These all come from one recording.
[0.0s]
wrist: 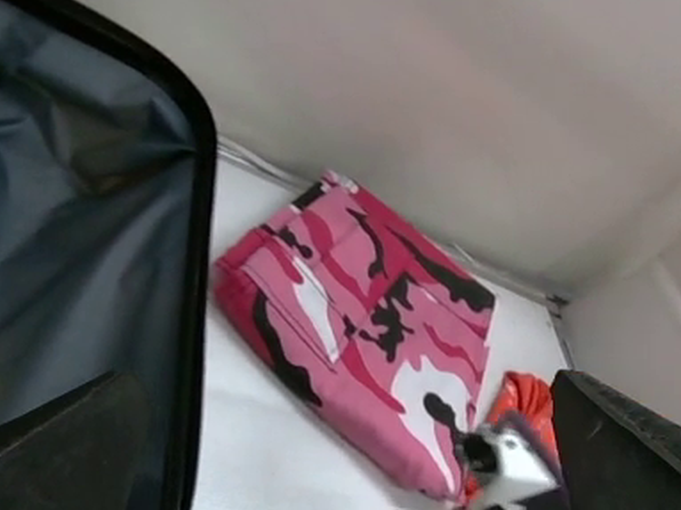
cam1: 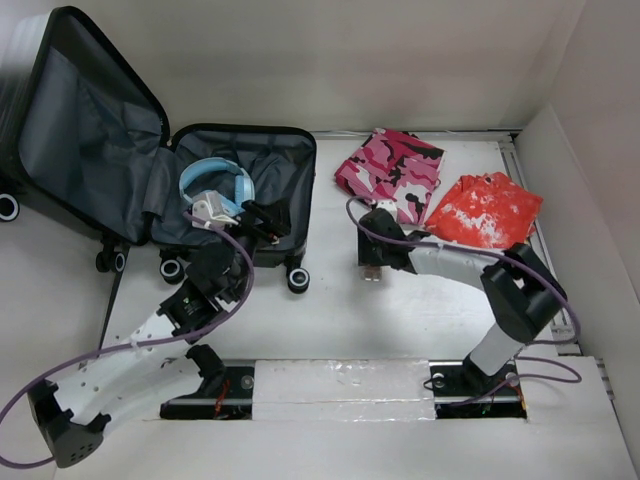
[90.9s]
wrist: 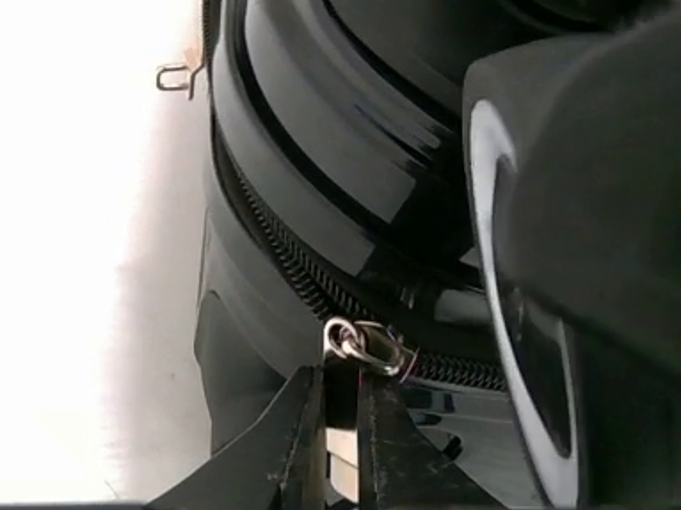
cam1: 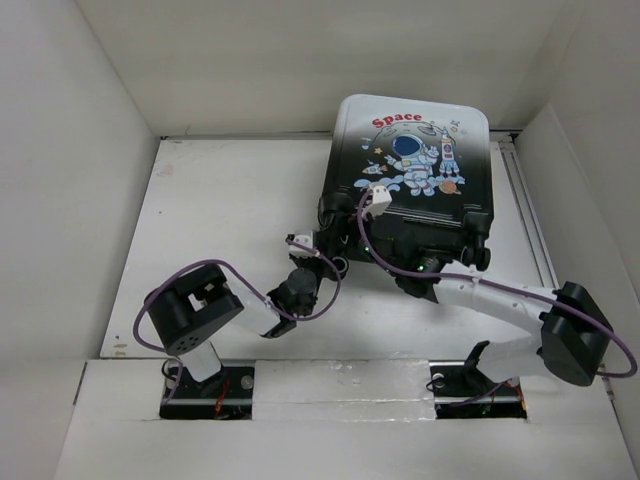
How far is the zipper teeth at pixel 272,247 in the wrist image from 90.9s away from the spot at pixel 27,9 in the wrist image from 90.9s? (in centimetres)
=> ~25.4 cm
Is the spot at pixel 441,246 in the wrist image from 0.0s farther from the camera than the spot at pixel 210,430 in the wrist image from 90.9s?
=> Yes
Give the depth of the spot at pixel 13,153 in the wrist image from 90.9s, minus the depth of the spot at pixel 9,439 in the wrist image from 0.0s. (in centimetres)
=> 18.2 cm
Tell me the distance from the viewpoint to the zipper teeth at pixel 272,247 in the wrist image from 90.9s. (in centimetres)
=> ~15.8 cm
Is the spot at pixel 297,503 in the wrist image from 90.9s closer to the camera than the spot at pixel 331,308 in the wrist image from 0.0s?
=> Yes
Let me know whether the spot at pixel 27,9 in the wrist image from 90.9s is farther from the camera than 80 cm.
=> No
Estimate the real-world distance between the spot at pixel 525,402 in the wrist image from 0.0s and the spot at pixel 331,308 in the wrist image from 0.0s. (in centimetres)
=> ~27.5 cm
